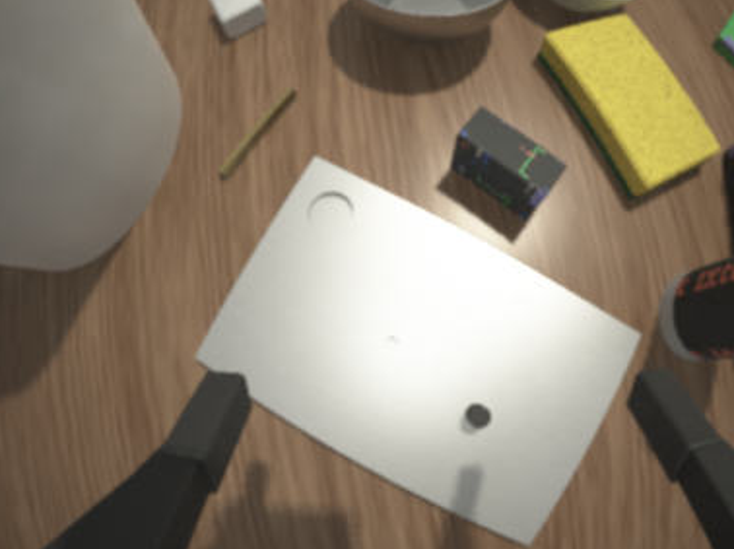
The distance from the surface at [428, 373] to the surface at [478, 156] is 10.9 centimeters.
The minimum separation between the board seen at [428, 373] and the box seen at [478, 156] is 2.5 centimeters.
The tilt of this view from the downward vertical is 12°.
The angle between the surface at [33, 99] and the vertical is 6°.
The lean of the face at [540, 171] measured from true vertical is 90°.
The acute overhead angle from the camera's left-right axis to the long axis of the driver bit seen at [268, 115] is 54°.
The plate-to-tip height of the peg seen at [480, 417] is 1.3 centimeters.
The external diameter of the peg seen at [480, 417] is 1.1 centimeters.
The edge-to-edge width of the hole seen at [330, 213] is 2.5 centimeters.
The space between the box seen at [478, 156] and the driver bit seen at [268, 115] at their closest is 10.4 centimeters.
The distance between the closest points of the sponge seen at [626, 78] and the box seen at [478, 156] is 4.8 centimeters.
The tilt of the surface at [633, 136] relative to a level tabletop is 1°.
